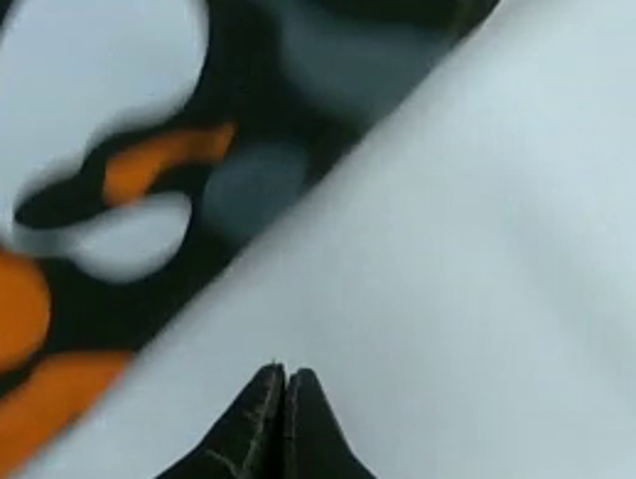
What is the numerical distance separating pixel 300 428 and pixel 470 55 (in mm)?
112

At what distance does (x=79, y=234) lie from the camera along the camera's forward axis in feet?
0.603

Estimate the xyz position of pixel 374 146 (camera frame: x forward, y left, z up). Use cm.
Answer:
(19.9, -1.1, 1.9)

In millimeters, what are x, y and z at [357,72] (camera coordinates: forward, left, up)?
(195, -8, 33)

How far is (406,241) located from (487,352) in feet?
0.106

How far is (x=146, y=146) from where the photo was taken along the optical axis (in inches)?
7.28

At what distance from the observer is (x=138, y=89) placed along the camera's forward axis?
18.3 centimetres

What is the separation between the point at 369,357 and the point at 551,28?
0.080 metres

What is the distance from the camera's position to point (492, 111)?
205mm

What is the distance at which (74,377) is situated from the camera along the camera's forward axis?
187 millimetres

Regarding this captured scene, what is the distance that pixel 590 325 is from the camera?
21.9 centimetres

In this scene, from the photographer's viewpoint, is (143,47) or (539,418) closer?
(143,47)

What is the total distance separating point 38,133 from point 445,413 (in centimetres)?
10.4

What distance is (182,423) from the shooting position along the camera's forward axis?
0.640ft

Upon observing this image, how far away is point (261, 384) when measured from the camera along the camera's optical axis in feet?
0.437

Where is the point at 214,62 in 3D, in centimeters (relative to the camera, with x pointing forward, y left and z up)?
(18.7, 2.0, 3.4)

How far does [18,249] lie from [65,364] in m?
0.024

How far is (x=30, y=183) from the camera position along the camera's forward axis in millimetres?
180

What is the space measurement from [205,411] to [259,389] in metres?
0.068

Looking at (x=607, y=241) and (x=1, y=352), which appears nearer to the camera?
(x=1, y=352)
